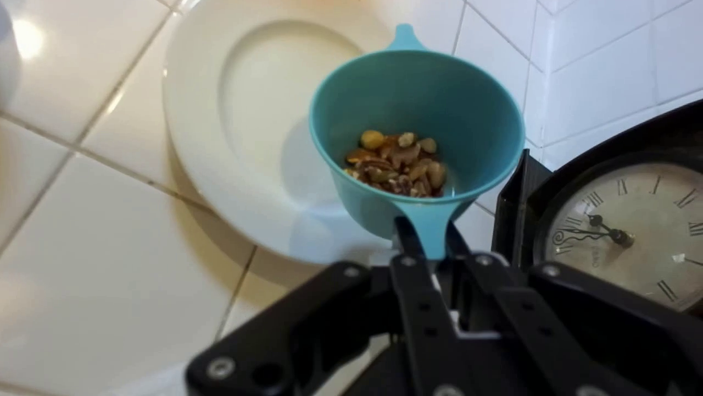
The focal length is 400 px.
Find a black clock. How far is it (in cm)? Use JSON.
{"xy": [631, 237], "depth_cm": 28.5}
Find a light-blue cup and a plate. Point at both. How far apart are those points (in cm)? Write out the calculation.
Light-blue cup: at (434, 93), depth ~ 21.5 cm
Plate: at (263, 82), depth ~ 28.1 cm
Gap in the image plane ~ 10.8 cm
Depth gap = 28.1 - 21.5 = 6.6 cm
Total distance = sqrt(gap in the image plane**2 + depth gap**2) = sqrt(10.8**2 + 6.6**2) = 12.7 cm
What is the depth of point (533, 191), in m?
0.373
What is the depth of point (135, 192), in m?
0.229
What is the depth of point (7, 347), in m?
0.185
